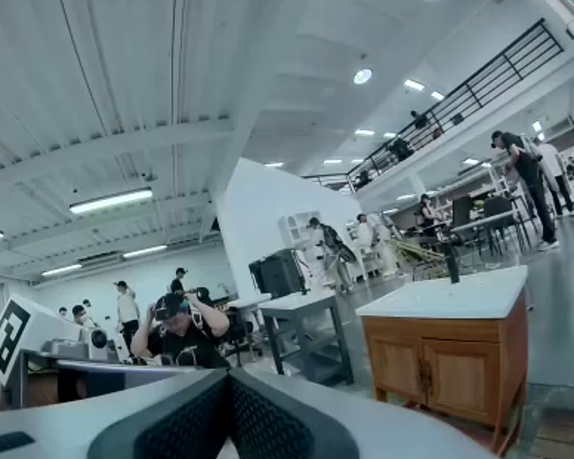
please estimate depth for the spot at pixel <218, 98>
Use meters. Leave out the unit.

2.133

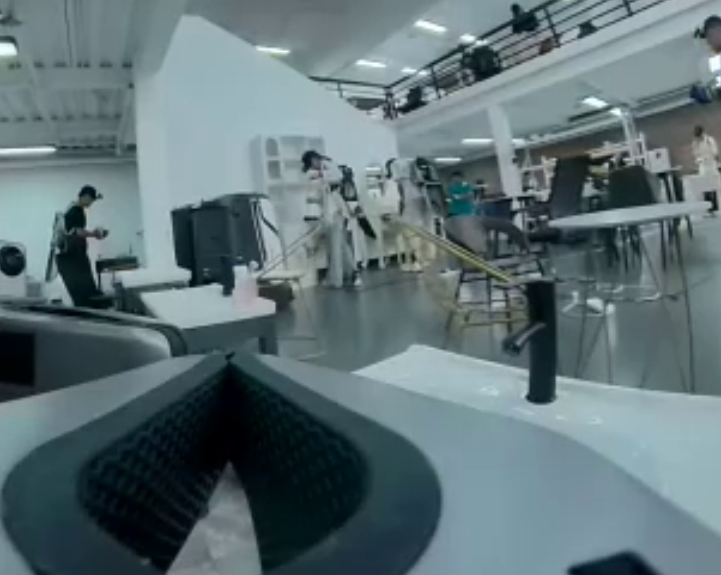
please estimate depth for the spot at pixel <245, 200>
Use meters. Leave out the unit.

2.923

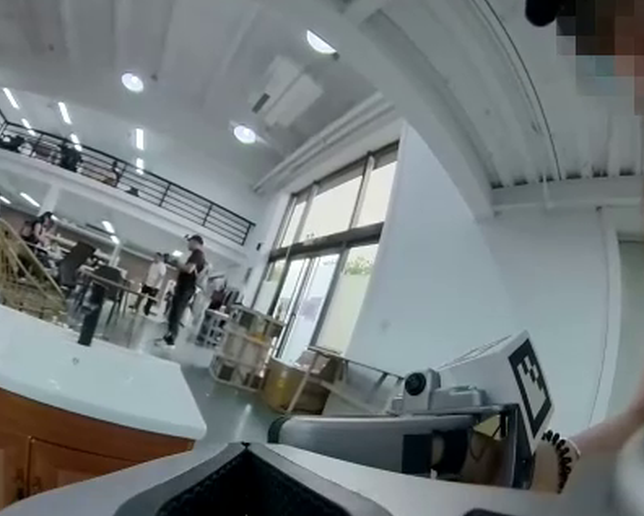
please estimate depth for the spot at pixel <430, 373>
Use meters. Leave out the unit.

0.167

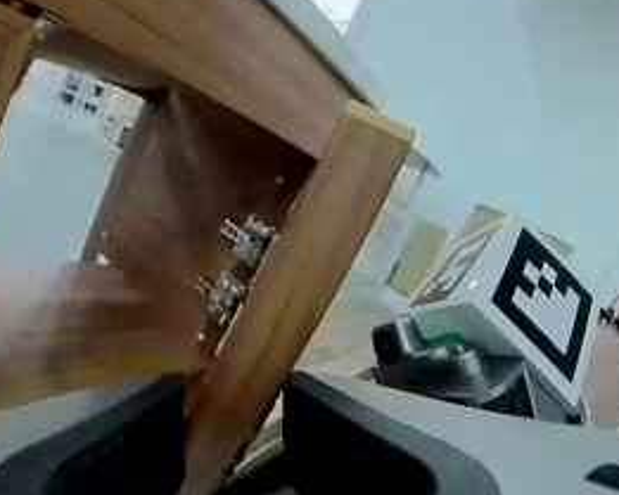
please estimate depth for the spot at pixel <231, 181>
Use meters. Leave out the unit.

0.408

